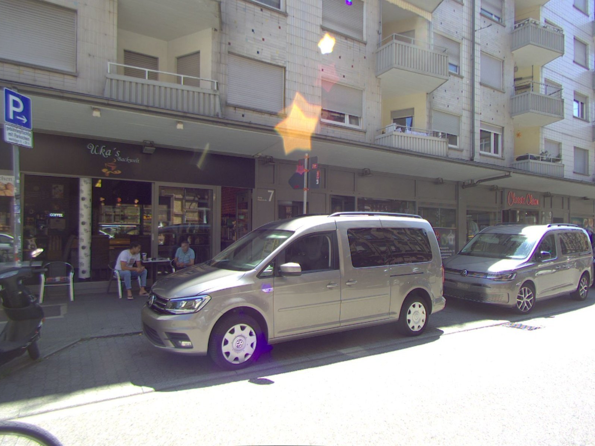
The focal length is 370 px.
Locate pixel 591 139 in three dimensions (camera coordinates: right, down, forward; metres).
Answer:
(16.15, -4.42, 20.88)

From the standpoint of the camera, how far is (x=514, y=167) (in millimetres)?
13712

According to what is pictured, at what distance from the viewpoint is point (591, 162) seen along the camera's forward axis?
20838mm

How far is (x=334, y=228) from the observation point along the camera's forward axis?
5.11 m

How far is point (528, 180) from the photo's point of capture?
15845 mm

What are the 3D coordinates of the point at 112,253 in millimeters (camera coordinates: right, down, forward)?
(-4424, 693, 8575)

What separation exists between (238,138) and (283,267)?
493 cm

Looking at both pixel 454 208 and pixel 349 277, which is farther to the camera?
pixel 454 208

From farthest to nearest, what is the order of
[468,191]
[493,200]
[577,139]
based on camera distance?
[577,139], [493,200], [468,191]

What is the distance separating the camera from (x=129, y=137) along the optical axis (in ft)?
27.5

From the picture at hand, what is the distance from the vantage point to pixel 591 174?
20811mm

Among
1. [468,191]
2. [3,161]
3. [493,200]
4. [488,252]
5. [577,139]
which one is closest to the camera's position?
[3,161]

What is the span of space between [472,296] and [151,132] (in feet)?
27.4

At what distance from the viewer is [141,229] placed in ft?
39.3

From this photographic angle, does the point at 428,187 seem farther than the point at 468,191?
No

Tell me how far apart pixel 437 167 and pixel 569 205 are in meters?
12.4

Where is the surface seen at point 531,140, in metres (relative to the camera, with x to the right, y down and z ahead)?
(11.22, -3.79, 18.05)

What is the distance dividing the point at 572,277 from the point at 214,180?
919 cm

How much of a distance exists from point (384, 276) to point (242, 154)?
5937 millimetres

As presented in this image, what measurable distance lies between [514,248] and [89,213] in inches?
563

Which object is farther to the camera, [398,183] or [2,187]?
[398,183]

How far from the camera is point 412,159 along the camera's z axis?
37.9 ft

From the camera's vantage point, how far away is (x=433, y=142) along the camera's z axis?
12263 millimetres
